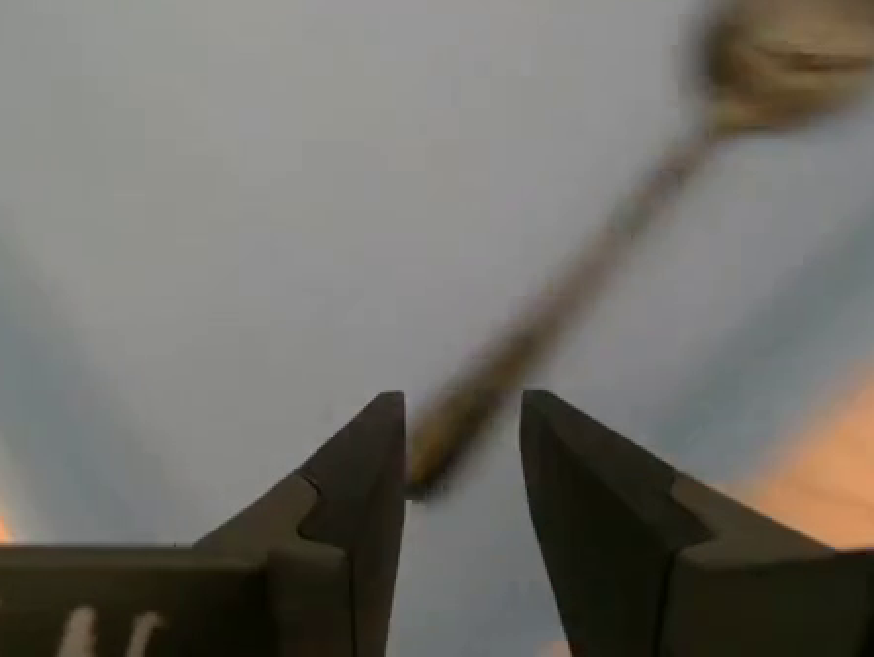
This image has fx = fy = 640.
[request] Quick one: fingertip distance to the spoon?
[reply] I estimate 0.124 m.
